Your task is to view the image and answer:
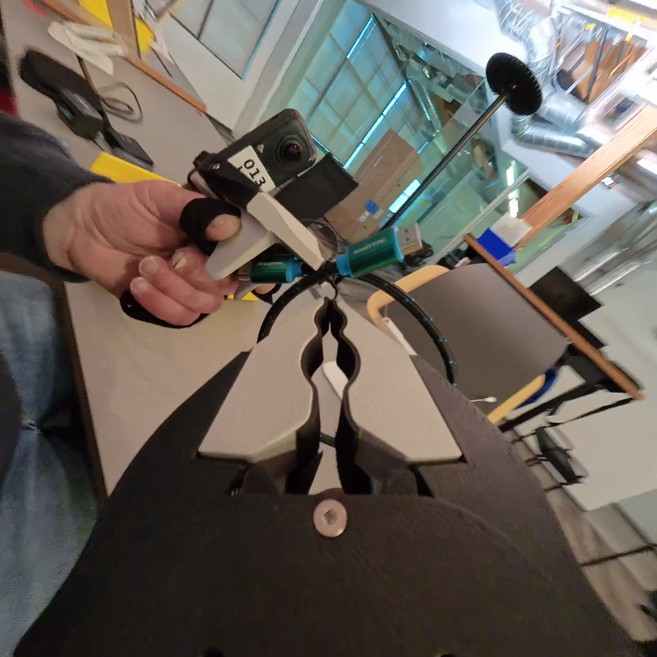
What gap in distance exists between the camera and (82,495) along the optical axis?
10.65 inches

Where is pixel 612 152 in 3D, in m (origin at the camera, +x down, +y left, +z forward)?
(-1.376, -2.219, 2.155)

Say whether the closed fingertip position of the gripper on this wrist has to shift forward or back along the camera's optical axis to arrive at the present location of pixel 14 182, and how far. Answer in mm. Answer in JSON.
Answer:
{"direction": "forward", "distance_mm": 33}

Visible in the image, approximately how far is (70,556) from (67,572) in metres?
0.01

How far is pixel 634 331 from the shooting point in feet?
11.14

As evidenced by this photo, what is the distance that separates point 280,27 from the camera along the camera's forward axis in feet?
13.36

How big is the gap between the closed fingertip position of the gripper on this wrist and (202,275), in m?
0.10

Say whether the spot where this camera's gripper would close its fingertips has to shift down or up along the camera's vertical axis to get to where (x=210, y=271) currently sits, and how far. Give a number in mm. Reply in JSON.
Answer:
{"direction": "up", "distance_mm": 19}

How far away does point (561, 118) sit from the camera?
281.4 cm

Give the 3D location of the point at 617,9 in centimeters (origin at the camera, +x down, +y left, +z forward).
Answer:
(-227.4, -206.2, 196.7)

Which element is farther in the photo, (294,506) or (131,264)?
(131,264)

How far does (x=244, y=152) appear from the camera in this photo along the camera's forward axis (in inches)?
8.94

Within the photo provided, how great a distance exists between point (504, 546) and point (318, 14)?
19.651 ft

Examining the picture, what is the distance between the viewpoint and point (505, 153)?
3688 millimetres

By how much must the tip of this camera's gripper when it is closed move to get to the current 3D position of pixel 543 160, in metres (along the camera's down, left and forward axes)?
(-2.078, -2.686, 3.285)

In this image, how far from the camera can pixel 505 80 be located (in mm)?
1594

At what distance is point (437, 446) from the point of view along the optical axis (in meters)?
0.07

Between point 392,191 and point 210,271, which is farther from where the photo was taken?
point 392,191

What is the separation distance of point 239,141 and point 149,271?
0.13 metres

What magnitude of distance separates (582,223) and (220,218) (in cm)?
451.7

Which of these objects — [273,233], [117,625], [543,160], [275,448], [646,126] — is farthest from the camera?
[543,160]

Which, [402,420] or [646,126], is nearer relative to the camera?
[402,420]

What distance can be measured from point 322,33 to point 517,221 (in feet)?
15.30

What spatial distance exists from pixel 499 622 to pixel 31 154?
322mm

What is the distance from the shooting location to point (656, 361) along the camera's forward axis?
3.29 m

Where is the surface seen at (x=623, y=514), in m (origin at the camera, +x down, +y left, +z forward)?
(2.545, -4.046, 3.778)

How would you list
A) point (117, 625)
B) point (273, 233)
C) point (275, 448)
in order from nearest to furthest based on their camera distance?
point (117, 625) → point (275, 448) → point (273, 233)
